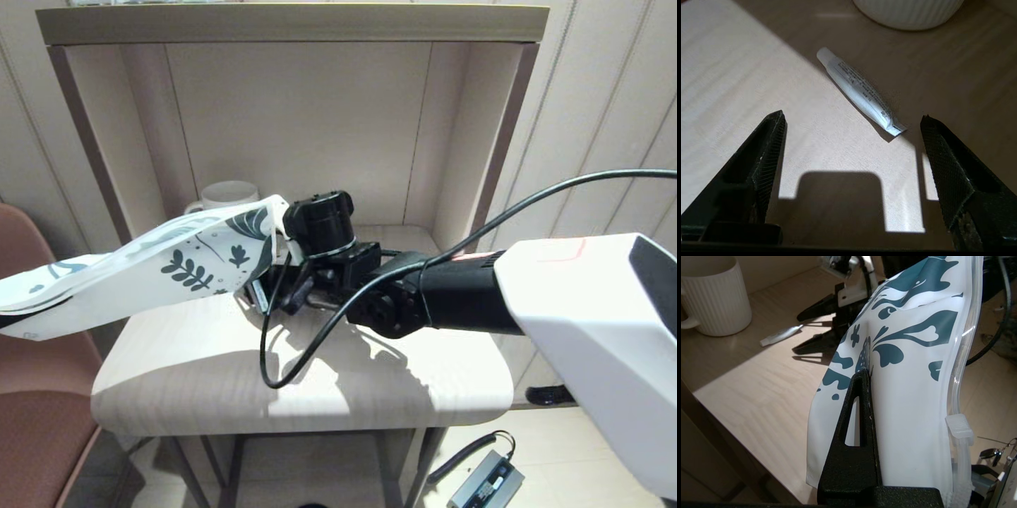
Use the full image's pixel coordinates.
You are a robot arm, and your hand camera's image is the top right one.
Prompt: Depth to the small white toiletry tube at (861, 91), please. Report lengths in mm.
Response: 135 mm

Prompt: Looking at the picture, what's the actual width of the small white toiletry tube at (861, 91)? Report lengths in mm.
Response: 16 mm

